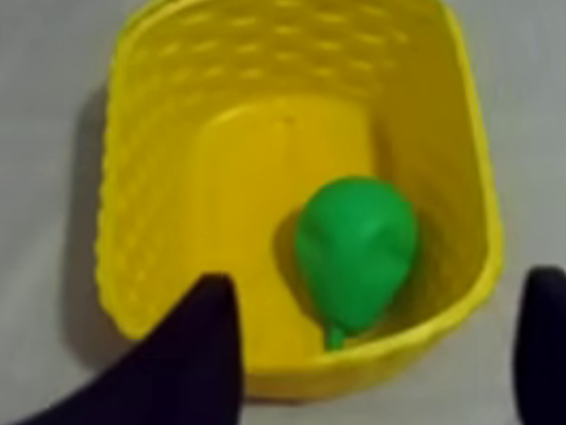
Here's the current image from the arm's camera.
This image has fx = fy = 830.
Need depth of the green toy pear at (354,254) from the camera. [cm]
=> Around 44.6 cm.
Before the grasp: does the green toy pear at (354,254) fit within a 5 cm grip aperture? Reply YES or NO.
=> NO
